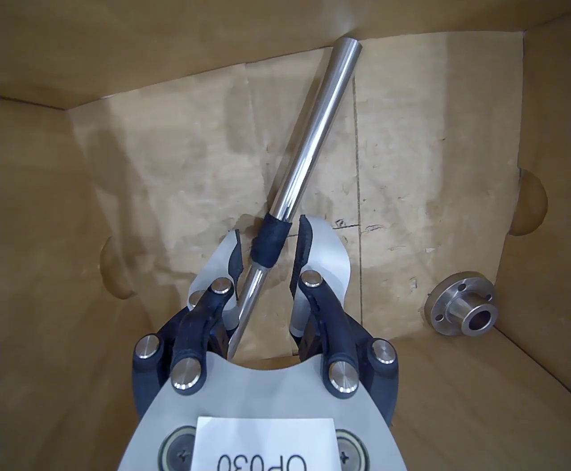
Which is closer to where the photo was taken from, the shiny steel rod @ (312, 133) or the surface at (410, 331)? Answer: The shiny steel rod @ (312, 133).
which one is more distant the surface at (326, 270) or the surface at (125, 218) Answer: The surface at (125, 218).
is the metal flange @ (463, 309) closer than 0.11 metres to the camera Answer: No.
distance from camera to the surface at (148, 349)? Answer: 0.066 metres.
